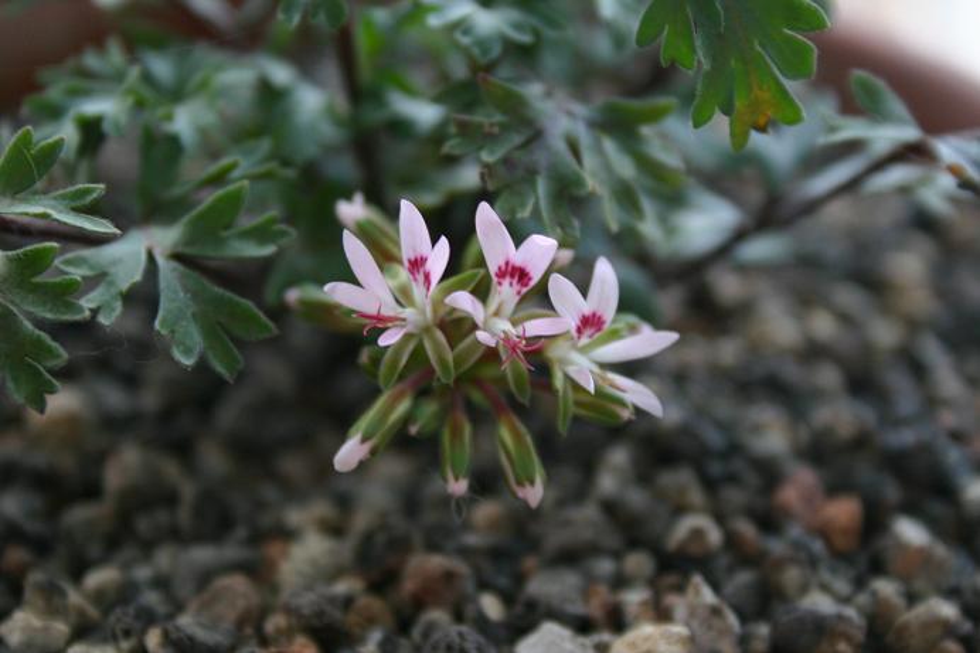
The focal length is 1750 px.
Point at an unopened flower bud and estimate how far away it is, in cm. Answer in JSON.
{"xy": [456, 449], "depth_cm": 16.1}
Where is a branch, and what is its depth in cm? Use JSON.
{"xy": [795, 210], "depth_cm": 20.2}
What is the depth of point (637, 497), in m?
0.19
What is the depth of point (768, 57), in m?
0.16
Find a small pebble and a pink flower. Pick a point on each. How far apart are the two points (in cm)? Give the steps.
Small pebble: at (694, 536), depth ≈ 18.6 cm
Pink flower: at (509, 288), depth ≈ 15.2 cm
Difference in the image plane ≈ 3.3 cm
Depth difference = 18.6 - 15.2 = 3.4 cm
Distance = √(difference in the image plane² + depth difference²) = √(3.3² + 3.4²) = 4.7 cm
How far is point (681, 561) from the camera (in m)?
0.19
